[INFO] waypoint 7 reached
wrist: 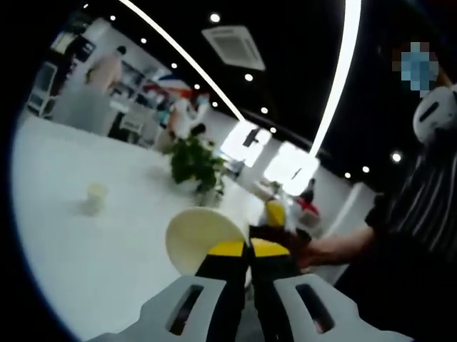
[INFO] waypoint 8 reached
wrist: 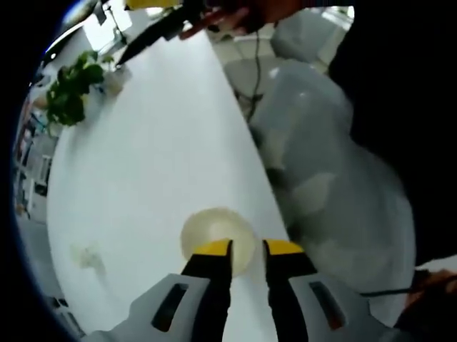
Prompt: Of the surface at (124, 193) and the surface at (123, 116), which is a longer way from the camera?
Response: The surface at (123, 116).

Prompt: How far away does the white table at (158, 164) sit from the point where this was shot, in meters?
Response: 0.27 m.

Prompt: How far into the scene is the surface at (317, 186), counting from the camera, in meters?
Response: 0.22 m.

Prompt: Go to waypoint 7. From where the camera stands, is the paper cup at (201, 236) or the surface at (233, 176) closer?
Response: The paper cup at (201, 236).

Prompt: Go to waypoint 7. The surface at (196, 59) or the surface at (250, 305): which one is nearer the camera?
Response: The surface at (250, 305).

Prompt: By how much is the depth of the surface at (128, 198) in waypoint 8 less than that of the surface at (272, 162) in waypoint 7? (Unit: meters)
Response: 4.99 m.

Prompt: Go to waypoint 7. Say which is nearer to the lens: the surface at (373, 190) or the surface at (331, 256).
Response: The surface at (331, 256).

